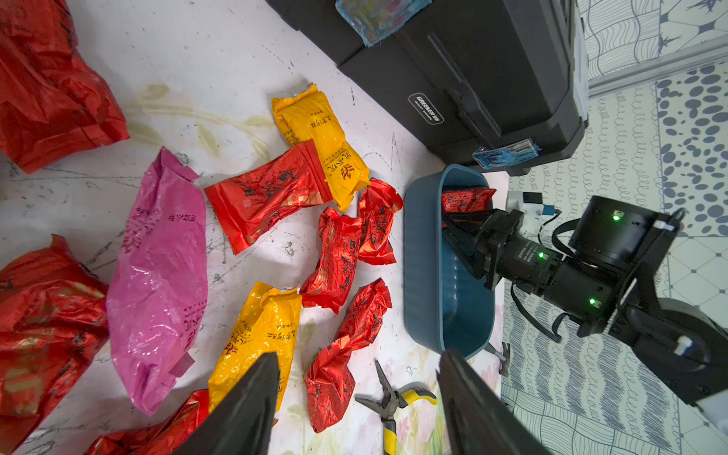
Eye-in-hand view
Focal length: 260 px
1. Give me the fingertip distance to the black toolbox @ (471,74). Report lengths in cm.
~27.1 centimetres
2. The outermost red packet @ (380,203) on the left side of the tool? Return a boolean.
false
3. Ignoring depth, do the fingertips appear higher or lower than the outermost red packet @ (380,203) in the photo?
lower
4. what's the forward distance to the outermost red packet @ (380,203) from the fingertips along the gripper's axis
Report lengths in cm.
~21.1 centimetres
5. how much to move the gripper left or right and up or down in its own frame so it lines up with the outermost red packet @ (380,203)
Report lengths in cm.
right: 2.5 centimetres; down: 2.7 centimetres
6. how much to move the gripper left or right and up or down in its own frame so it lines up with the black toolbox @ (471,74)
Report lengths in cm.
right: 11.2 centimetres; up: 9.6 centimetres
